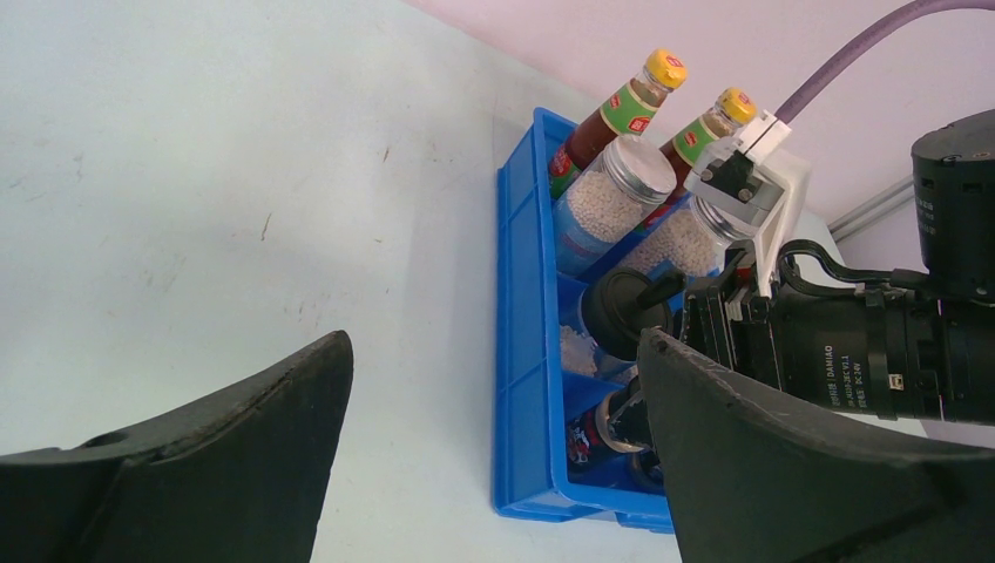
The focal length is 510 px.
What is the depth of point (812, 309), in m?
0.227
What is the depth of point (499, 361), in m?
0.396
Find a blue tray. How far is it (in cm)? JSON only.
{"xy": [543, 393], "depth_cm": 31.9}
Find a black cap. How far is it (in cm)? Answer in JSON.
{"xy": [623, 304], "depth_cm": 33.4}
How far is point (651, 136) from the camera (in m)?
0.738
